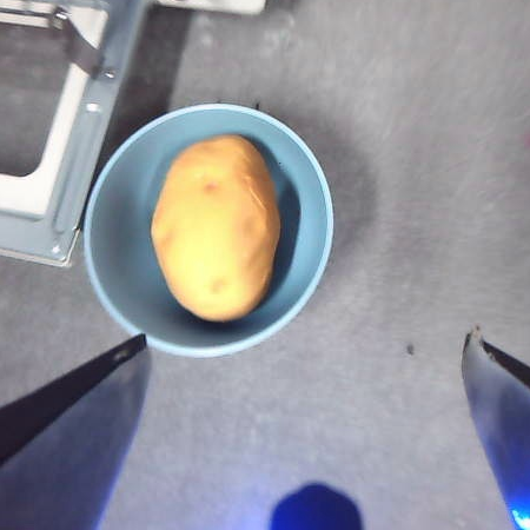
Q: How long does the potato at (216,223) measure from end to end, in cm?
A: ~9.1 centimeters
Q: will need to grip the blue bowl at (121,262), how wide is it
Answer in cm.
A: ~12.1 centimeters
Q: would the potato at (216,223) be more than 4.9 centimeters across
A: yes
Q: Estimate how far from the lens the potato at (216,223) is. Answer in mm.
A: ~252 millimeters
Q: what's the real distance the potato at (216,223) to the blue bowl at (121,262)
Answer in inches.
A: ~2.3 inches
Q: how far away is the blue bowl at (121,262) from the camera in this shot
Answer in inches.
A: ~10.7 inches
